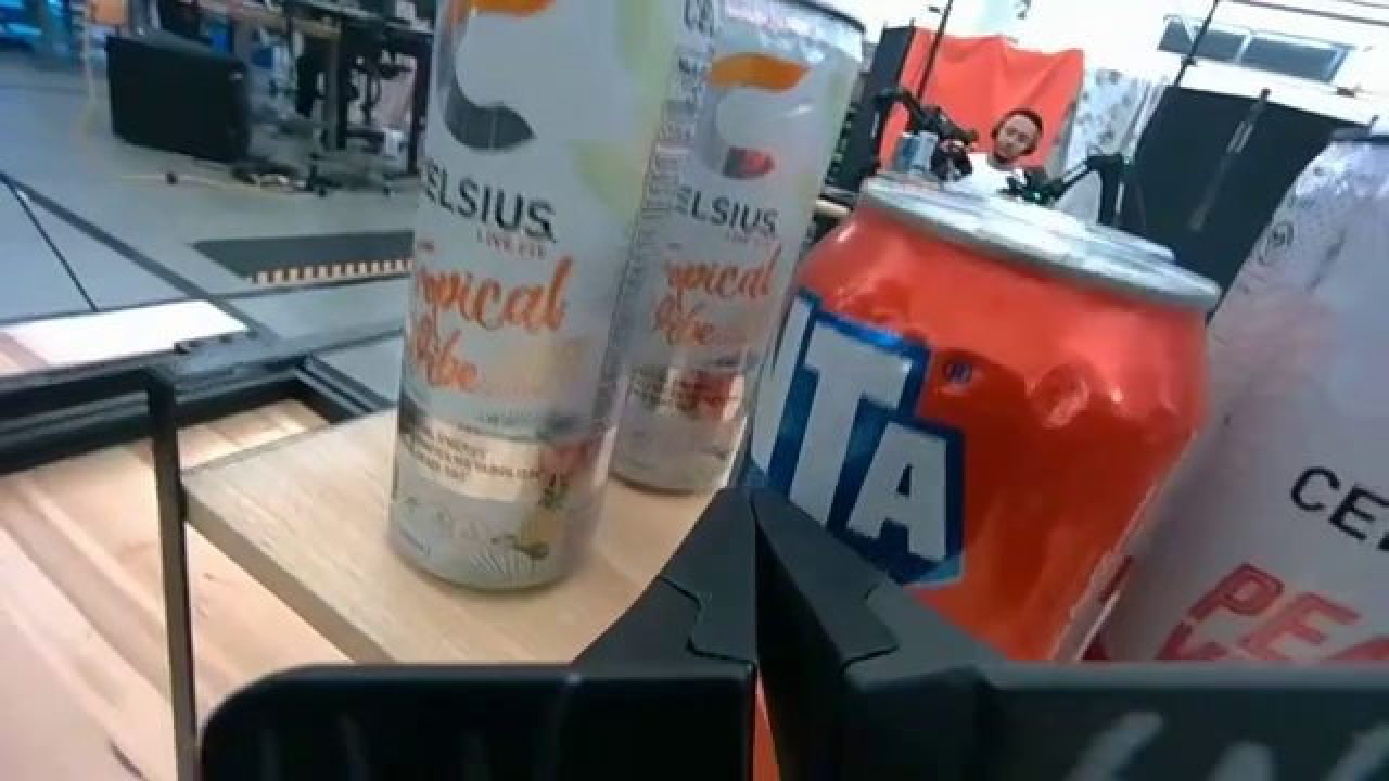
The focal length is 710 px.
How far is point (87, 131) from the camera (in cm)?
376.9
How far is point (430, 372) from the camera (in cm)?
16.0
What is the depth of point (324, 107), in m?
4.22
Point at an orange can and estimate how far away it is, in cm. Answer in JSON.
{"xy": [982, 389], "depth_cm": 9.4}
